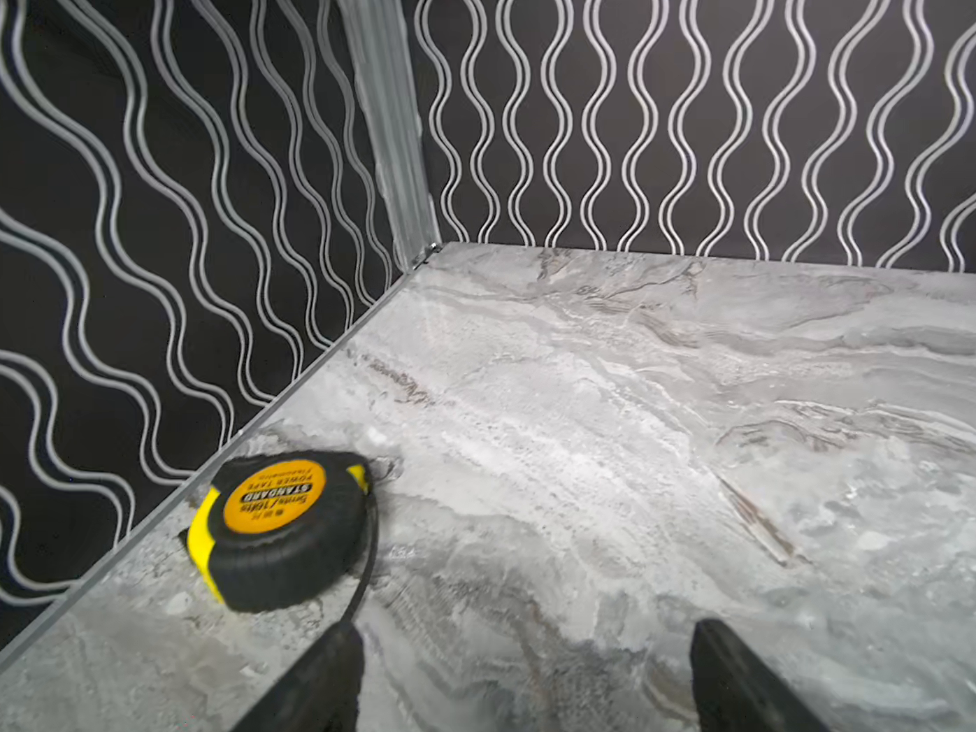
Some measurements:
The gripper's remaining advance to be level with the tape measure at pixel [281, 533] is 3.0 inches.
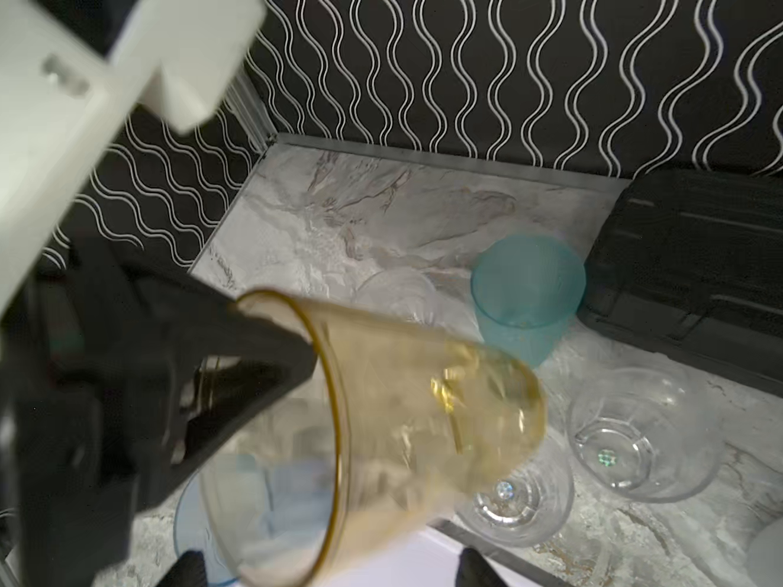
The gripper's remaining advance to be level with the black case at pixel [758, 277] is 8.9 inches.
